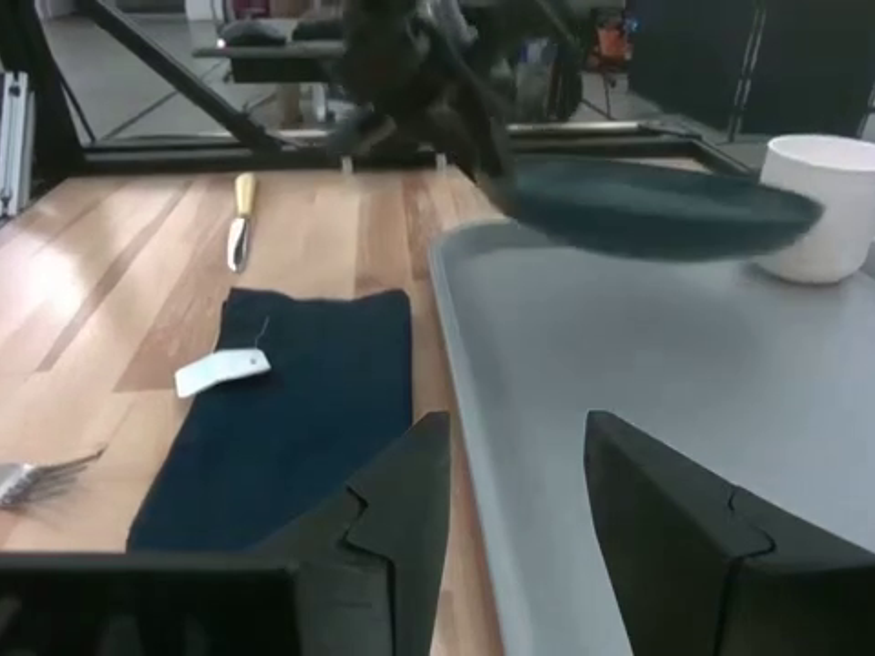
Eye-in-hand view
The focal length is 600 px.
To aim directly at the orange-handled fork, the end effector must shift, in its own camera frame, down.
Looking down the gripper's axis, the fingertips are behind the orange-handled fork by 0.13 meters.
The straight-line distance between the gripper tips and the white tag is 0.26 meters.
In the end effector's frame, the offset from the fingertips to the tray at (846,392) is 0.21 meters to the right, 0.09 meters down and 0.21 meters forward.
